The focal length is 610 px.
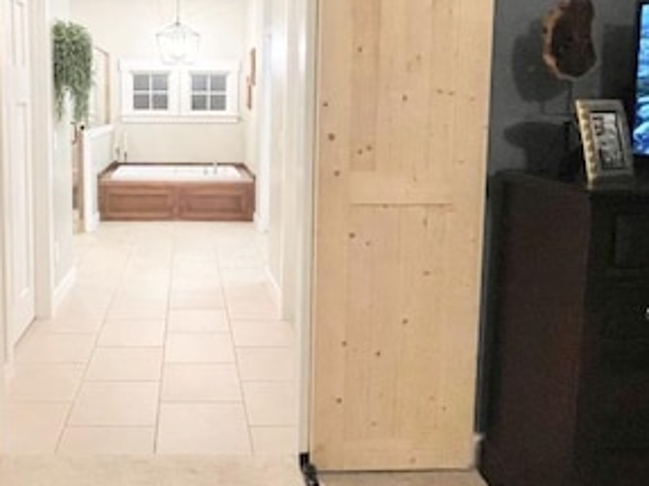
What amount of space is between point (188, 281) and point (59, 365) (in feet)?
5.06

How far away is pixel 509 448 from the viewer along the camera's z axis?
2.33 meters

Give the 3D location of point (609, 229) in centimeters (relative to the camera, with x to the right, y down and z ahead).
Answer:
(75, -6, 187)

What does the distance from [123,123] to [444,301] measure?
6.54 m

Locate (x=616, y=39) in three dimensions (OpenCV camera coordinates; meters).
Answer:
(1.00, -0.74, 2.34)

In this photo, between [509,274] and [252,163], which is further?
[252,163]

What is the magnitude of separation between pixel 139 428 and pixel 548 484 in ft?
4.86

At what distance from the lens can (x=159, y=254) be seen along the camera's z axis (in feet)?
16.7

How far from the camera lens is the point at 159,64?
25.4 ft

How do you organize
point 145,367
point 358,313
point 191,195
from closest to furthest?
point 358,313 < point 145,367 < point 191,195

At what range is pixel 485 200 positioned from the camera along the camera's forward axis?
2.34 meters

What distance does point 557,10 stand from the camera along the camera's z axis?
2064mm

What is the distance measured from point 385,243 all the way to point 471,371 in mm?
584

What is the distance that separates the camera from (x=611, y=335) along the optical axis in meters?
1.95

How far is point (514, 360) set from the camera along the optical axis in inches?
91.1

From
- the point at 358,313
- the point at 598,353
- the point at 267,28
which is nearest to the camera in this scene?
the point at 598,353

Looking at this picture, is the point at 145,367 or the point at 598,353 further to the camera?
the point at 145,367

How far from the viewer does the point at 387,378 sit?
2.39 m

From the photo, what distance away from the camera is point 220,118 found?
8.07 meters

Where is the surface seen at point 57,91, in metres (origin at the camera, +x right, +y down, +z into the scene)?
(-2.07, -1.17, 4.28)

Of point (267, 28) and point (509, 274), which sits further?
point (267, 28)

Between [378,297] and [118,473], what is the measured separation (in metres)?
1.14

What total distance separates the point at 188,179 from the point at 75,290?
8.68 ft
